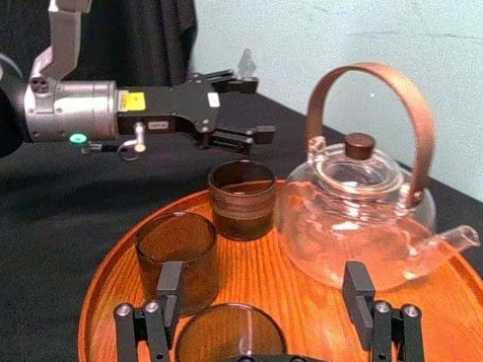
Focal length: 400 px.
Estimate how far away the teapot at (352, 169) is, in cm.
34.3
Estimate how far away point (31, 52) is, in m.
0.904
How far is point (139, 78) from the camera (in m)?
1.053
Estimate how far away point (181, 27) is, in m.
1.033
